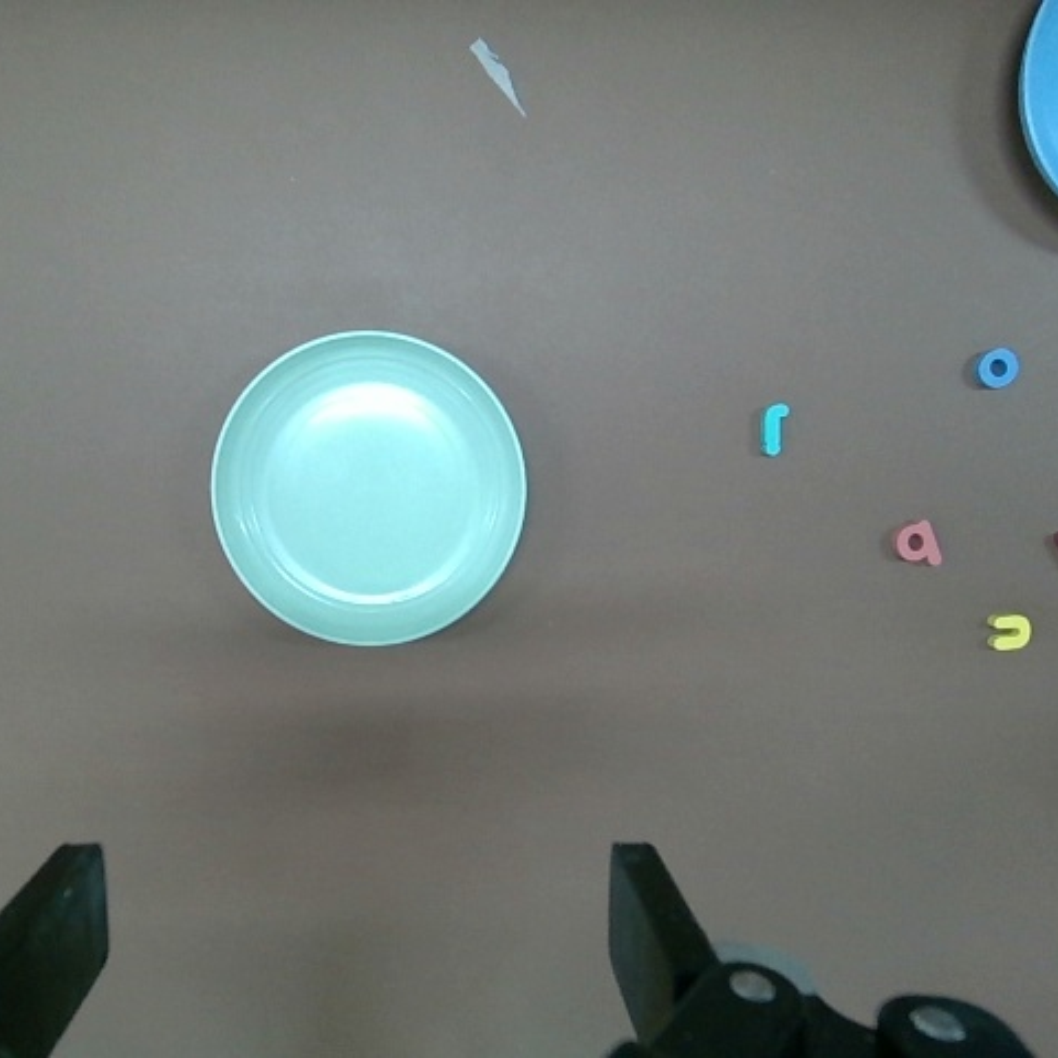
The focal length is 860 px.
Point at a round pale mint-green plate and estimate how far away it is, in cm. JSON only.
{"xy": [366, 463], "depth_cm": 55.1}
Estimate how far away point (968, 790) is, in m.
0.586
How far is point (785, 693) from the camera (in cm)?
57.7
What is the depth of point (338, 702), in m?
0.577
